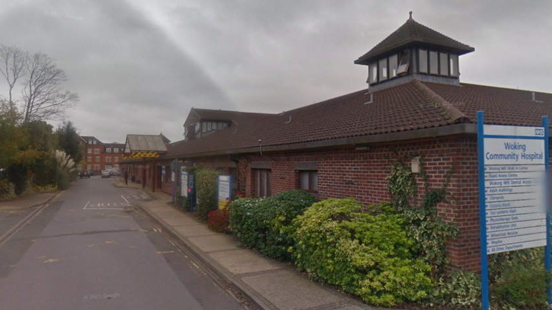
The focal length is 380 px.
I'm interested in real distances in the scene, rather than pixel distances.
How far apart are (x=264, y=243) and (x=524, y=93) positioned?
36.1 feet

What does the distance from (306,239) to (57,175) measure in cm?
3338

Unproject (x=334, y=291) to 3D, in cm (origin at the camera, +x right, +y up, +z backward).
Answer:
(94, -227, -662)

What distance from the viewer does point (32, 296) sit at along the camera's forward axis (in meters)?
6.06

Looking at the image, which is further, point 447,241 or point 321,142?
point 321,142

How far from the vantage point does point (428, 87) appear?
10.8 meters

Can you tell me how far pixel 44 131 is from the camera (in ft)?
98.1

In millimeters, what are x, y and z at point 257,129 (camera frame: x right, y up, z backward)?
(-941, 1209, -17942)

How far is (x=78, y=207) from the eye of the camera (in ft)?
65.5

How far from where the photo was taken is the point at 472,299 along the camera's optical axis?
606cm

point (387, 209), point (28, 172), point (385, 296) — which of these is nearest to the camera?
point (385, 296)

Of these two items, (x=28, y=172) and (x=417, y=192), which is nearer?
(x=417, y=192)

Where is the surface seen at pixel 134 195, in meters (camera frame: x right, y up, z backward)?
(-10.85, -3.10, -27.96)

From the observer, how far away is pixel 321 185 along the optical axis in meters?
9.77

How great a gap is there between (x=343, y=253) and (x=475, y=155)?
264 centimetres

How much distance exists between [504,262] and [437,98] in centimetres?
329

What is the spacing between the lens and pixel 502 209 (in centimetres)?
561

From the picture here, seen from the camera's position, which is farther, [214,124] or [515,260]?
[214,124]

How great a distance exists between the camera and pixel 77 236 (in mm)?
11559

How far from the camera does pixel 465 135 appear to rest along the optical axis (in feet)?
20.9

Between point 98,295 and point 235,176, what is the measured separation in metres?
9.49

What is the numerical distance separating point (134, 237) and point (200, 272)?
15.1 ft

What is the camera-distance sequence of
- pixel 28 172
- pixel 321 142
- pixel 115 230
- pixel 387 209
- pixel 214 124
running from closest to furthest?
pixel 387 209 < pixel 321 142 < pixel 115 230 < pixel 28 172 < pixel 214 124
